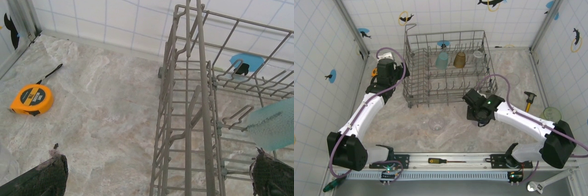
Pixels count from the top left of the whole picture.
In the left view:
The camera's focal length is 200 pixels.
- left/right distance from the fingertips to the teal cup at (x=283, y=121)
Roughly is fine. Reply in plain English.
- It's 19 cm to the right.
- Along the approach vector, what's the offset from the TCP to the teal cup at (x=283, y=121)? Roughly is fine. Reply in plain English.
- Roughly 18 cm ahead of the tips.
